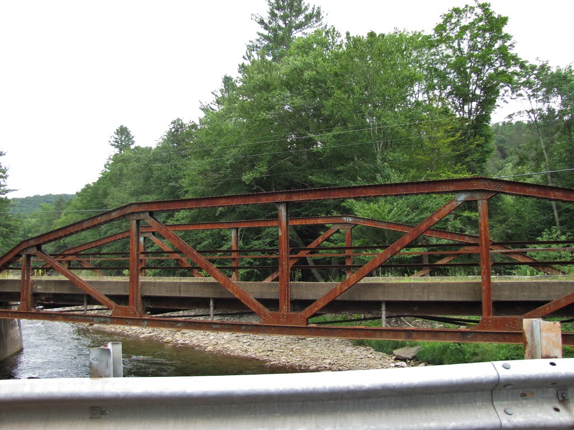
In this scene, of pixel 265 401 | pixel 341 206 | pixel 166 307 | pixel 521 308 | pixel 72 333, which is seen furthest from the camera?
pixel 341 206

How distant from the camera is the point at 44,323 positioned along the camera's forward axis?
100ft

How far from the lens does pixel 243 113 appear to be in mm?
34812

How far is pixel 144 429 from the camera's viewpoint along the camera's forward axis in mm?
2777

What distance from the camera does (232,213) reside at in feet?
108

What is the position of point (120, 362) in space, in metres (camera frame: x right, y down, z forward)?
(-1.18, 1.04, 3.27)

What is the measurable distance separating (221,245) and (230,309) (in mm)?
23232

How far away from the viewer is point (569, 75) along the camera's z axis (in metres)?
33.4

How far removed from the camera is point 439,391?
2.81m

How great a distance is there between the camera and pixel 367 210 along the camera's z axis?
78.3ft

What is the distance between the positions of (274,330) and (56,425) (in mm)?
5719

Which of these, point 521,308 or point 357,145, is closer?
point 521,308

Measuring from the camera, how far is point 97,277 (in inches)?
594

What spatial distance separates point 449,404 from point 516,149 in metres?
43.8

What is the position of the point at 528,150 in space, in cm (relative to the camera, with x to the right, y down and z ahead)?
(1897, -505, 3631)

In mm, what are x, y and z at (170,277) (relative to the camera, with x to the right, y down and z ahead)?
(-3444, 1867, 13680)

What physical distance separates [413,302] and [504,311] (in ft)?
5.25

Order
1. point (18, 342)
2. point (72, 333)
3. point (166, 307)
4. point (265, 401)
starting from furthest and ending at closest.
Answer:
1. point (72, 333)
2. point (18, 342)
3. point (166, 307)
4. point (265, 401)

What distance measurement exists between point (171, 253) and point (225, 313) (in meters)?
1.87

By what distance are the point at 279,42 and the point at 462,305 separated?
43.9 metres

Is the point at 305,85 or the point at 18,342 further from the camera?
the point at 305,85

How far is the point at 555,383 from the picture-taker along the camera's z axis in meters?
2.91

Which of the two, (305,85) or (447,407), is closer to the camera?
(447,407)
